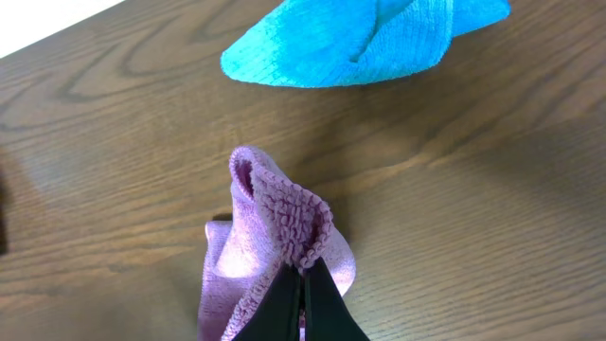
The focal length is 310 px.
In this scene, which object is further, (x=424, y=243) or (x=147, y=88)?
(x=147, y=88)

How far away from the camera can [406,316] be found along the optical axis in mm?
262

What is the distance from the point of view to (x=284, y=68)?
0.307 meters

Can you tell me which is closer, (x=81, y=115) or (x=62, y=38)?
(x=81, y=115)

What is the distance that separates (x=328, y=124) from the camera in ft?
1.026

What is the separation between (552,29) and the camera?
288 millimetres

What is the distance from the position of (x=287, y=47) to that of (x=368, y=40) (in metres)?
0.079

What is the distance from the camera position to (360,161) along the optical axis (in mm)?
298

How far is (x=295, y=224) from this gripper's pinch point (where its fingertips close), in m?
0.018

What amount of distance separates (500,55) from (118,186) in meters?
0.423

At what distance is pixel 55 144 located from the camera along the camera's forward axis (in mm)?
378

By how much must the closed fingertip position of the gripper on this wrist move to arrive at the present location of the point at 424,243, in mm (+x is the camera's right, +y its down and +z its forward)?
(110, 31, 177)

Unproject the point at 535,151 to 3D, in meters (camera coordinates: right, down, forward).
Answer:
(0.208, -0.016, 0.269)

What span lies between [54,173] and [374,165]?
1.234 ft

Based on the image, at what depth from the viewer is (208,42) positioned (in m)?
0.365

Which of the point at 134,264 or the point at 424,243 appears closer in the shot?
the point at 424,243

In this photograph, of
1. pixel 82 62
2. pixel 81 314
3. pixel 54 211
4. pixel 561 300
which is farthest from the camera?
pixel 82 62

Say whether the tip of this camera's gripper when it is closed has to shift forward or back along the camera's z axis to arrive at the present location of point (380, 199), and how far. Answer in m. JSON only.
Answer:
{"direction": "forward", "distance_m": 0.192}

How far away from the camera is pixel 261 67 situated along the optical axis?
0.311m

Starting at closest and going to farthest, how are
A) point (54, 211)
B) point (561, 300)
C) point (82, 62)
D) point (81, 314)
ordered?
point (561, 300) < point (81, 314) < point (54, 211) < point (82, 62)

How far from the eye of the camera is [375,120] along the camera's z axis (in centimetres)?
30.4

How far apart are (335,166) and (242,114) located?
0.117 m

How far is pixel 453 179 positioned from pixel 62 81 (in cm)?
48.2

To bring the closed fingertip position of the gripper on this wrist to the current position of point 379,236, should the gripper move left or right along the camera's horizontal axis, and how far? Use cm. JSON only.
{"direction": "right", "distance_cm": 7.2}

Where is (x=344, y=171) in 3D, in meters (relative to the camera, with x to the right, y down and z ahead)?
(0.043, 0.003, 0.299)

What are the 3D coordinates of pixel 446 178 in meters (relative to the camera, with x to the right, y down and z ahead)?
(0.133, 0.009, 0.279)

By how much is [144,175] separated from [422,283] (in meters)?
0.306
